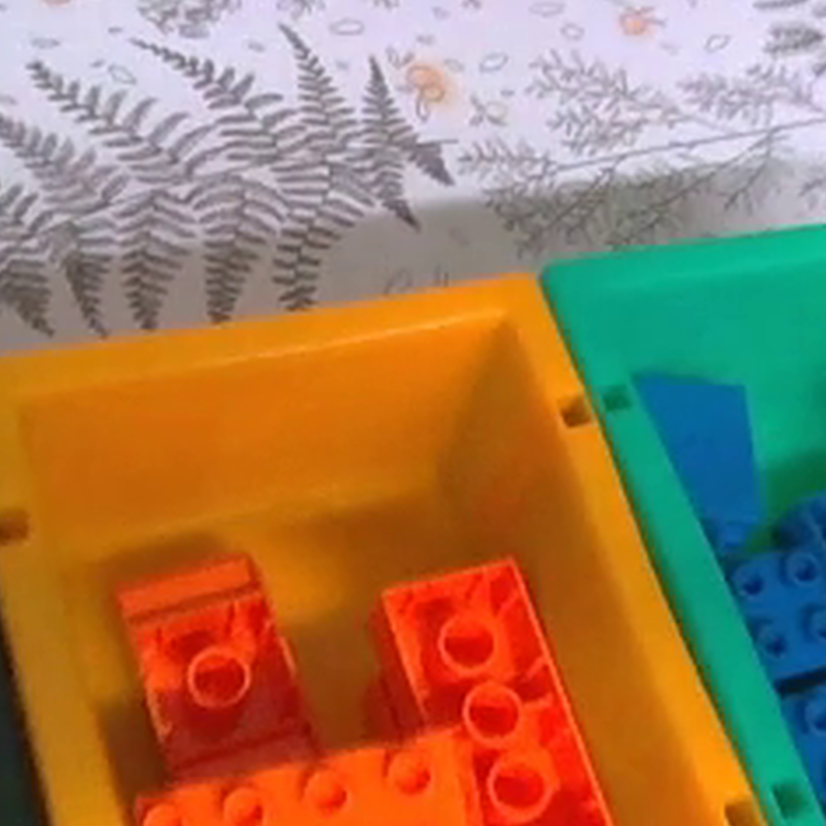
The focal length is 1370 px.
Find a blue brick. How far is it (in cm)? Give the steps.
Pixel: (792, 624)
Endpoints: (767, 554), (816, 677)
Span in the image = √((816 − 767)² + (677 − 554)²) = 132 px
Physical span ≈ 3.3 cm
Depth = focal length × physical span / span in the image = 1370 × 3.3 / 132 = 34.2 cm
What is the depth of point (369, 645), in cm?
32.8
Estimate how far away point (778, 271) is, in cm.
31.9
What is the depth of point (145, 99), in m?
0.381
